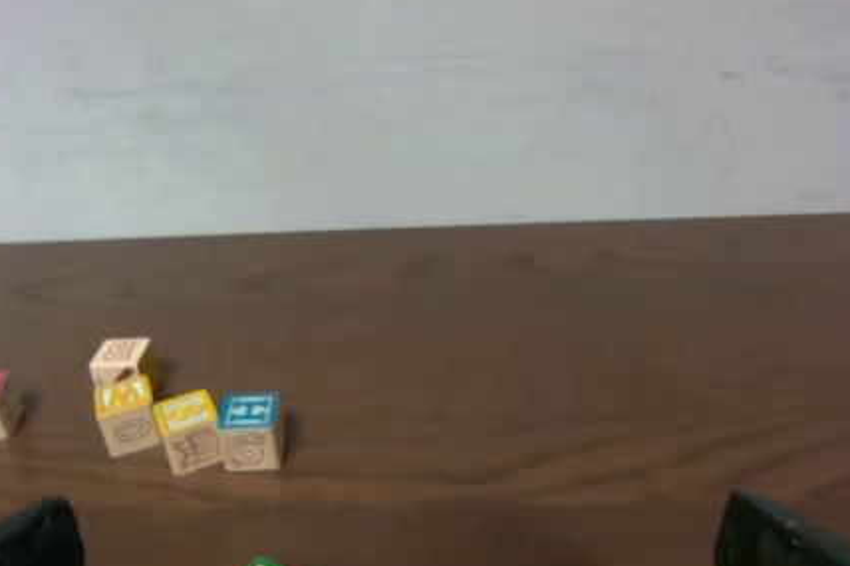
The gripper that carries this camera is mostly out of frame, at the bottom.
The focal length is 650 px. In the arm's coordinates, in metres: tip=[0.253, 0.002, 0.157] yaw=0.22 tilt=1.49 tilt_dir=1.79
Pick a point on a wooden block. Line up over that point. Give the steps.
Wooden block: at (124, 398)
Going straight down, the gripper lands: below the image
Gap right in the image ≈ -0.156 m
Gap up in the image ≈ 0.224 m
Image right, in the arm's axes = (cos(yaw), sin(yaw)) = (cos(0.22), sin(0.22)) = (0.976, 0.218)
Image up, in the arm's axes = (-sin(yaw), cos(yaw)) = (-0.218, 0.976)
Move = gap right × image right + gap up × image up = -0.156 × (0.976, 0.218) + 0.224 × (-0.218, 0.976) = (-0.201, 0.185) m
New position = tip + move = (0.253, 0.002) + (-0.201, 0.185) = (0.052, 0.187) m
Distance to move = √((-0.201)² + 0.185²) = 0.273 m
Already lined up (within 0.02 m)? 0.273 ≥ 0.02, so no
